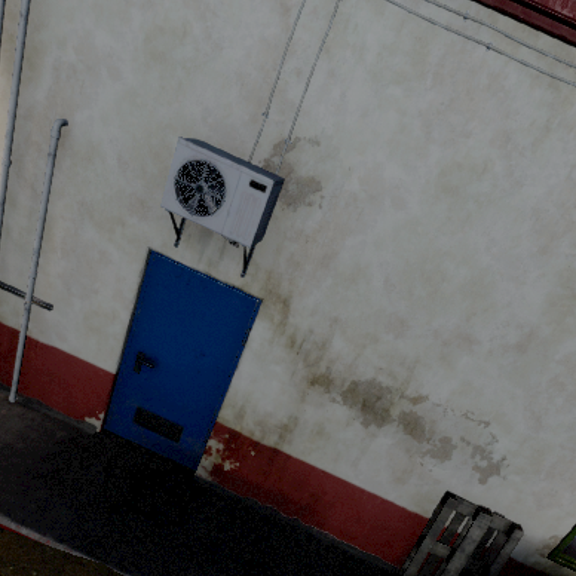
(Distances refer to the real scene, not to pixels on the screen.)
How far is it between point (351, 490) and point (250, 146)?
3.39 m

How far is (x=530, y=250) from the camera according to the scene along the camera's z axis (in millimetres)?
3751

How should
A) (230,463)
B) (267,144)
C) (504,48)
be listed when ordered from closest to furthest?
(504,48) → (267,144) → (230,463)

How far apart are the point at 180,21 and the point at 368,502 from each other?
4552mm

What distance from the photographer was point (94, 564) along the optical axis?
12.1ft

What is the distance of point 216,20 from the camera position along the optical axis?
3.89 m

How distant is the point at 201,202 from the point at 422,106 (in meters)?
1.80

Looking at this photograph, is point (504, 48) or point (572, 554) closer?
point (504, 48)

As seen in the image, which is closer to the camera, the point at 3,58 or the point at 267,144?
the point at 267,144

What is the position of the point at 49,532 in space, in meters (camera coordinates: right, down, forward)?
(-2.00, 2.06, 3.83)

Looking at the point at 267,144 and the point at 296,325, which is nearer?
the point at 267,144

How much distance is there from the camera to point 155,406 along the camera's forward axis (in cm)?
496

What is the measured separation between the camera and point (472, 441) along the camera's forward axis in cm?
422

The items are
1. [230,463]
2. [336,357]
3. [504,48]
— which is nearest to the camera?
[504,48]

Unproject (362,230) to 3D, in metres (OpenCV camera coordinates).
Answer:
(0.63, -0.44, 4.00)

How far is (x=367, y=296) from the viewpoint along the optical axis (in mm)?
4120

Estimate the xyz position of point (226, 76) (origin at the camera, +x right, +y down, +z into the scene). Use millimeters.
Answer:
(-461, -1593, 3963)

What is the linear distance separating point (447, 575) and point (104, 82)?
5.43 m

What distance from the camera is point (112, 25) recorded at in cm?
406

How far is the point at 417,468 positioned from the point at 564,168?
2.87 meters

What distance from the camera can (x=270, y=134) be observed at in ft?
13.1

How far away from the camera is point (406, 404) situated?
14.0 feet

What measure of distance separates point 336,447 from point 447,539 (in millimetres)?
1468
